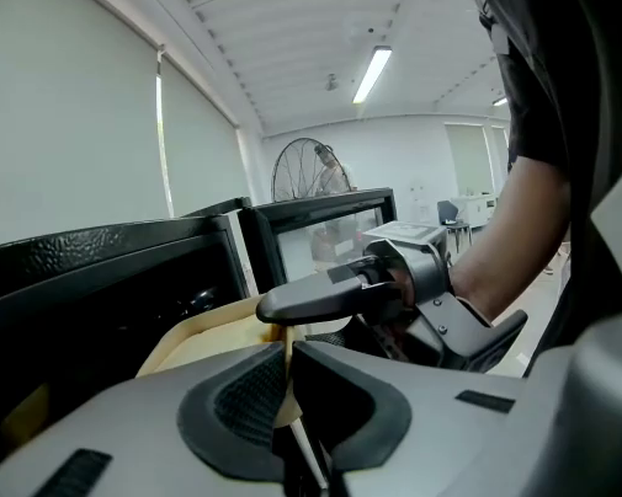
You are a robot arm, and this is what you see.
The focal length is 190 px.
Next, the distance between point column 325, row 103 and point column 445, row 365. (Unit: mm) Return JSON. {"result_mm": 3678}
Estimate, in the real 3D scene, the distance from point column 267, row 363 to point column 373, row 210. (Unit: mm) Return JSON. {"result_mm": 408}
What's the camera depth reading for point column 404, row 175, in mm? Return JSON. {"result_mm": 3333}
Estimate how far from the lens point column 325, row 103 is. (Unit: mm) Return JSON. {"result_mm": 2729}
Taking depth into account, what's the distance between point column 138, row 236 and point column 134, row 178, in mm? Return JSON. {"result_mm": 1011}
